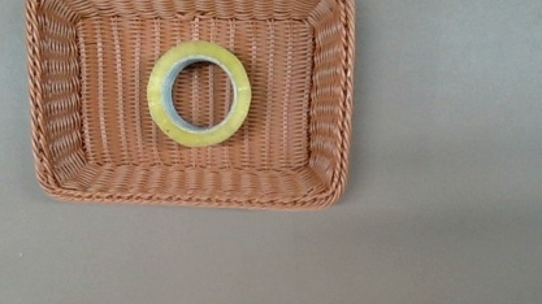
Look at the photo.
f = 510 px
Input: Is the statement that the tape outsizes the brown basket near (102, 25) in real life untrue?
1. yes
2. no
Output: 1. yes
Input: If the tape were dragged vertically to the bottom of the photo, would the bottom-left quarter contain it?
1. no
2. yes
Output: 2. yes
